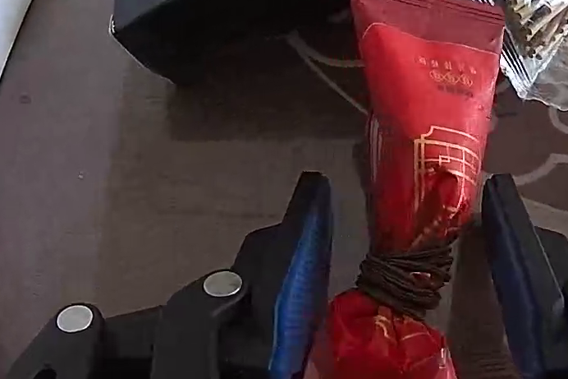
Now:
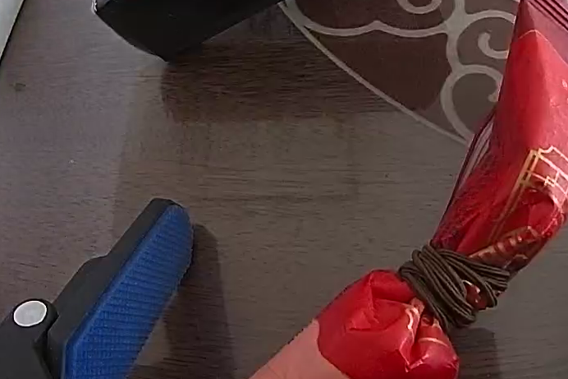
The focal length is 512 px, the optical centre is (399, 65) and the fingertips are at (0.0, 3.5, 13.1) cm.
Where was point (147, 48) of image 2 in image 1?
[157, 70]
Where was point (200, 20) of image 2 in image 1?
[211, 46]
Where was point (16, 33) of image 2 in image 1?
[18, 46]
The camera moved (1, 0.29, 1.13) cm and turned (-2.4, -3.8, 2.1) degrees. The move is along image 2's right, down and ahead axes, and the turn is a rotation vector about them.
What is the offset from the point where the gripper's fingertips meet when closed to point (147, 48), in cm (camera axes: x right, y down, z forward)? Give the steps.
Match in image 1: (157, 70)
Lens distortion: noticeable, but triangulation still works here
With the camera's turn undone = (157, 70) rotated by (2.4, 3.8, -2.1) degrees = (197, 57)
Parallax in x = 197 - 147 = 50 px
Pixels from centre = 197 - 399 = -202 px
Depth = (focal length * move right - pixels from centre * move ahead) / parallax = (512 * 1 - (-202) * 1.13) / 50 = (512 - (-228.26)) / 50 = 740.26 / 50 = 14.8 cm
Right of the camera ≈ -8.0 cm
Down from the camera ≈ -0.6 cm
Offset = (right, down, depth) - fingertips = (-8.0, -0.6, 14.8) - (0.0, 3.5, 13.1) = (-8.0, -4.1, 1.7) cm
If I closed now, would that point be between the fingertips? no
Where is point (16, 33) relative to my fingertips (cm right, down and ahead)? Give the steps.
Match in image 1: (18, 46)
Lens distortion: too large to triangulate
Estimated depth ≈ 15.8 cm
Right of the camera ≈ -15.0 cm
Down from the camera ≈ -1.3 cm
Offset = (right, down, depth) - fingertips = (-15.0, -1.3, 15.8) - (0.0, 3.5, 13.1) = (-15.0, -4.8, 2.7) cm
If I closed now, would that point be between the fingertips? no
